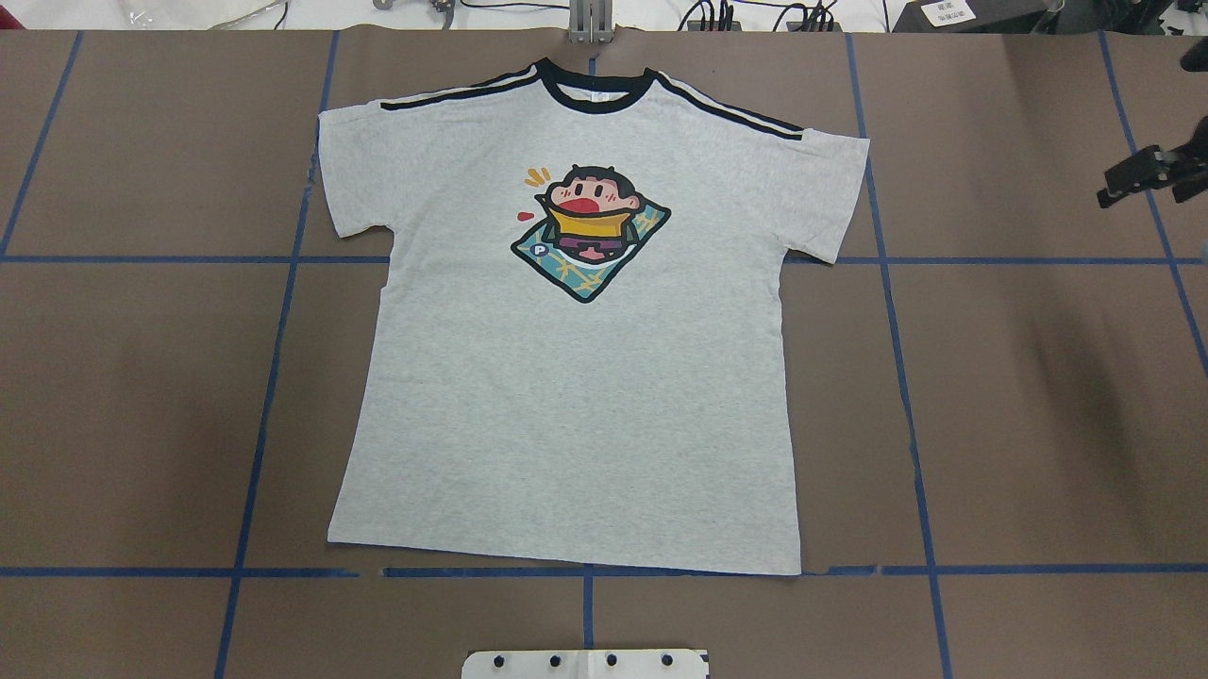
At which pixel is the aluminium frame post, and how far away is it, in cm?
(590, 20), 98.7 cm
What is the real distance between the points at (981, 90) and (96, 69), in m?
1.358
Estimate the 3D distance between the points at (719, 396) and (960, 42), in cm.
70.8
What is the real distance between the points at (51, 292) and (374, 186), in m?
0.435
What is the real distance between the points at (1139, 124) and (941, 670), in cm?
85.3
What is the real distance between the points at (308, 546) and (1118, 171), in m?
0.992
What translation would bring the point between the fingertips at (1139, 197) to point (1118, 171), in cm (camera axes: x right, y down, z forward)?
-6.9, -1.6, -5.8
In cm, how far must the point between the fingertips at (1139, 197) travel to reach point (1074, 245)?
15.0
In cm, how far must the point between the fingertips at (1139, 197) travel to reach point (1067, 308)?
17.0
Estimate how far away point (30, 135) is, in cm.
95.1
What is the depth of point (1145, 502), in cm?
79.4
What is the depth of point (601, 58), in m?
1.019
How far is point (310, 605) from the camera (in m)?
0.738
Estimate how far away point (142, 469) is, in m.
0.792
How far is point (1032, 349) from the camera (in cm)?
86.1
